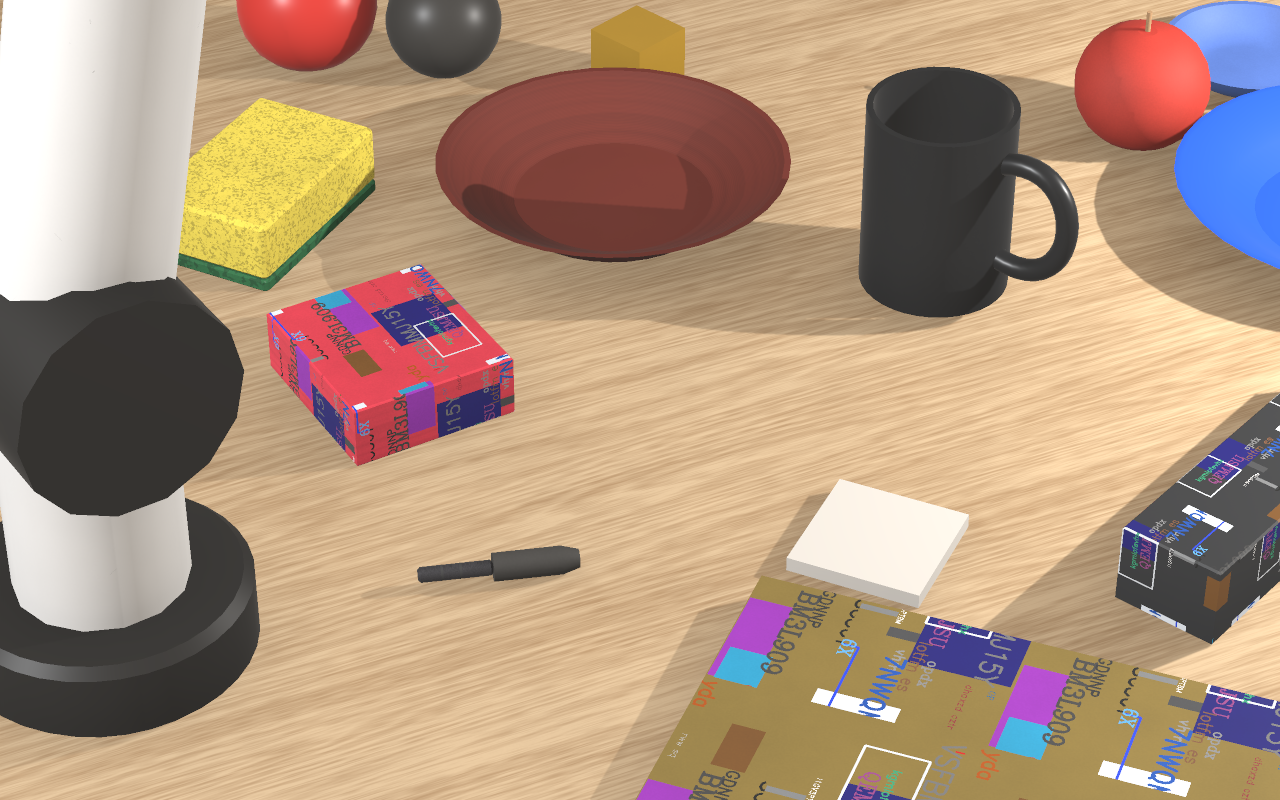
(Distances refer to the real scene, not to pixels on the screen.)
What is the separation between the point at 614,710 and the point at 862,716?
95mm

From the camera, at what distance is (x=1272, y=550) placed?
4.252 feet

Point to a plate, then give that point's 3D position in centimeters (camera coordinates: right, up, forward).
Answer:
(613, 163), at (-1.2, 11.1, 155.9)

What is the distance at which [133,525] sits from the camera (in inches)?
47.93

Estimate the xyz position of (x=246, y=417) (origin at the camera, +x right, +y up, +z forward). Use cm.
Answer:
(-16.7, -0.7, 140.5)

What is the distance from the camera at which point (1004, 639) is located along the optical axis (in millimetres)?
1271

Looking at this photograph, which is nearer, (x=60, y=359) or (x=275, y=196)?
(x=60, y=359)

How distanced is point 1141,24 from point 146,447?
23.18 inches

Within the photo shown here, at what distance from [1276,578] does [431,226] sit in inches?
17.11

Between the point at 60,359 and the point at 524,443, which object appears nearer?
the point at 60,359

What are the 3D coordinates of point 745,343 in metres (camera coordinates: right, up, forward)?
(0.046, 0.025, 1.448)

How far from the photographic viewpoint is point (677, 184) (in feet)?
5.07

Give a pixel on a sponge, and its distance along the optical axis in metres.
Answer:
(271, 191), 1.484 metres

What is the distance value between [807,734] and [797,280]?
31.6 centimetres

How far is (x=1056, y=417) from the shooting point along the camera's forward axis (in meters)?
1.41

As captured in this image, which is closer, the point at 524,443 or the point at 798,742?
the point at 798,742

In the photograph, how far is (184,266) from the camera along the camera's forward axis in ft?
4.91

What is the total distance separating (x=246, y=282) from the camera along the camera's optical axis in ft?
4.86

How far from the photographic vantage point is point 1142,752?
4.000 ft
